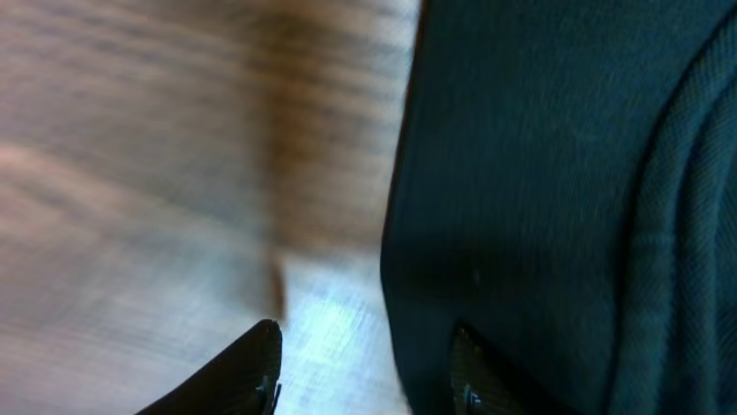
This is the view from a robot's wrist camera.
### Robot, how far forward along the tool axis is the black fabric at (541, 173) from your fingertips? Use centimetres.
2.1 centimetres

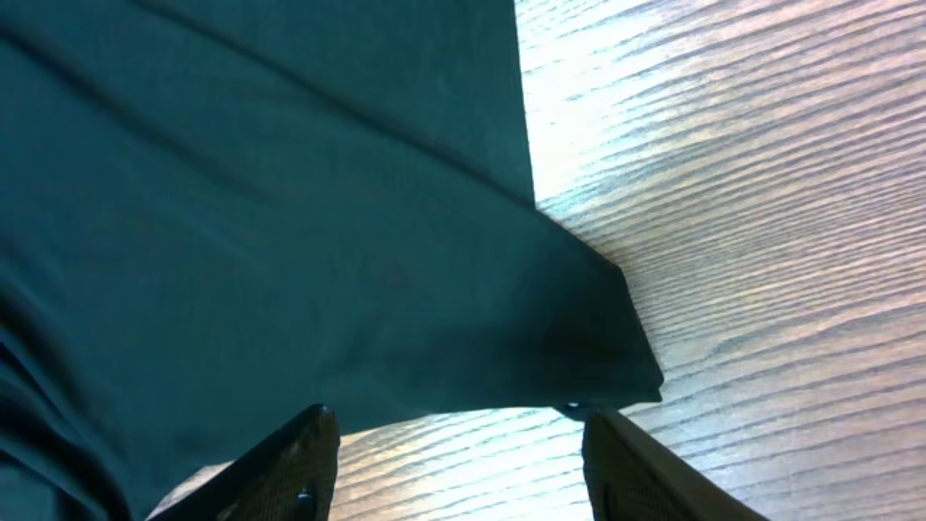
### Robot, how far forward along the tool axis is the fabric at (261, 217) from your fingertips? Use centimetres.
18.0 centimetres

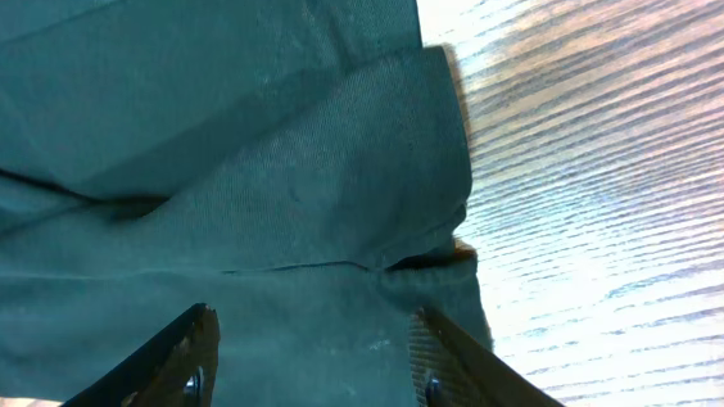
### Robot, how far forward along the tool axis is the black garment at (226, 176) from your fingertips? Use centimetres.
10.6 centimetres

